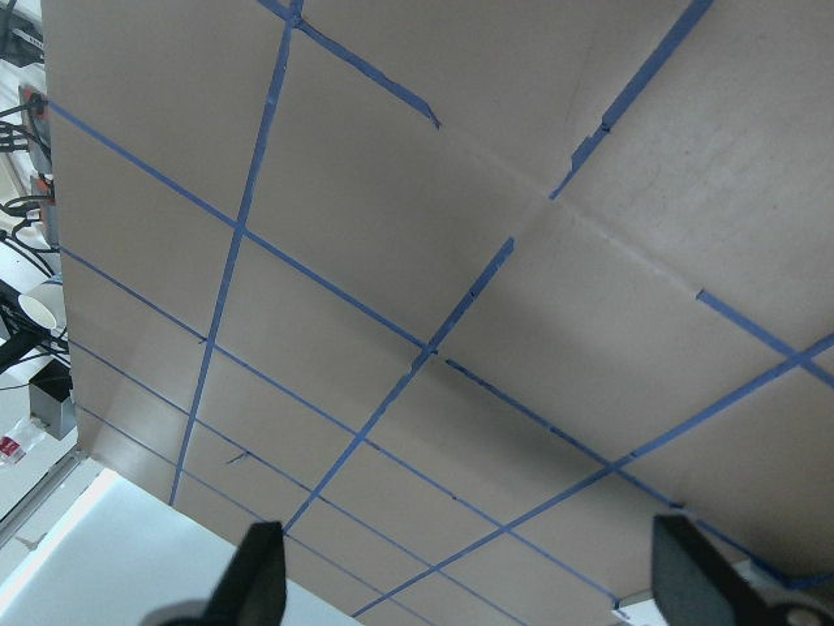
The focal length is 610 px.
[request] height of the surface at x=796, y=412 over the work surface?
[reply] 0.0 cm
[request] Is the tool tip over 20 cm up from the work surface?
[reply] Yes
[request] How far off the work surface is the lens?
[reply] 41.6 cm
